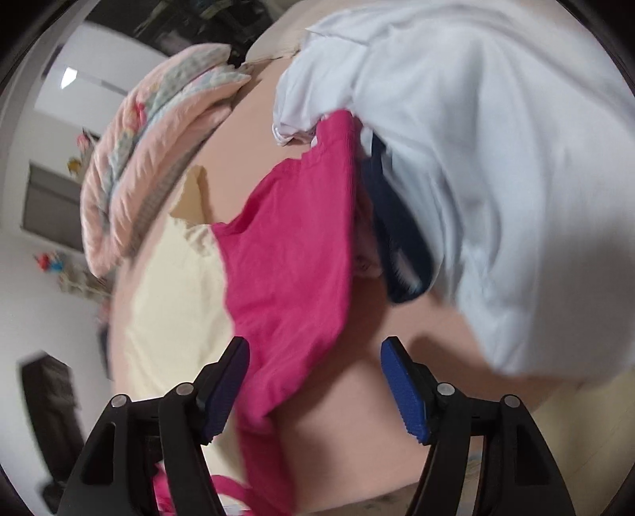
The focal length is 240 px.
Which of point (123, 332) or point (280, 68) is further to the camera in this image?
point (123, 332)

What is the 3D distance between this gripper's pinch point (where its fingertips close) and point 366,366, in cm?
3.6

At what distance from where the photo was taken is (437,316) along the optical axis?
121 mm

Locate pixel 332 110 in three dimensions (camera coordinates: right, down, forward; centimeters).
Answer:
(1.1, -11.3, 14.0)

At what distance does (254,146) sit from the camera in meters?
0.339

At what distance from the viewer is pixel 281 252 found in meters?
0.203

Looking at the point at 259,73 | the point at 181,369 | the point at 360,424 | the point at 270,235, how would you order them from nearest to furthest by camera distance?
the point at 360,424 → the point at 270,235 → the point at 181,369 → the point at 259,73

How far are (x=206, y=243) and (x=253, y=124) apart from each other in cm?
26.2

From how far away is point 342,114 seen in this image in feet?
0.423

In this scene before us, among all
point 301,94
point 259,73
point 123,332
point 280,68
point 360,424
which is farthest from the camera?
point 123,332

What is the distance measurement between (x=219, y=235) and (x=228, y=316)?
0.309 feet

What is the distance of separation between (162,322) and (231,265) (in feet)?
0.846

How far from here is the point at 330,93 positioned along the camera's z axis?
136mm

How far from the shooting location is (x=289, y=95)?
17.6 cm

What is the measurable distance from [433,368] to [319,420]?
0.087 m

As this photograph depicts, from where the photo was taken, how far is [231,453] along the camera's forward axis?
17.8 centimetres

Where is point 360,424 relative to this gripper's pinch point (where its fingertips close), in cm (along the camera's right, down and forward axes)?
(2.6, 5.6, 0.2)

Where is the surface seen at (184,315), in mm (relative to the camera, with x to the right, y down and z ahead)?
(-195, 59, 320)

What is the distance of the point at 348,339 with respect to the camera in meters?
0.154

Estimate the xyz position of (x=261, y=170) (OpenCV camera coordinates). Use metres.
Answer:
(-0.072, -0.137, 0.294)

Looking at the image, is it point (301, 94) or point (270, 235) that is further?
point (270, 235)

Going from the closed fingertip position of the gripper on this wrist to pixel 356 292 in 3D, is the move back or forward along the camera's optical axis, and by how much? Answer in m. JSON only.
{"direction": "forward", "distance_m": 0.030}

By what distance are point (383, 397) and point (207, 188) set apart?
0.453 m

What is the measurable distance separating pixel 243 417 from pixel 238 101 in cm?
70.6

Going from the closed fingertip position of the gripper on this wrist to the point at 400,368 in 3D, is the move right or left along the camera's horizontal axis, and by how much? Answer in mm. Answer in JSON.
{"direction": "right", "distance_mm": 31}

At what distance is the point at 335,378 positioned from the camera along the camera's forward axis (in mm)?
152

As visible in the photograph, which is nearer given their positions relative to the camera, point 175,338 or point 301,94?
point 301,94
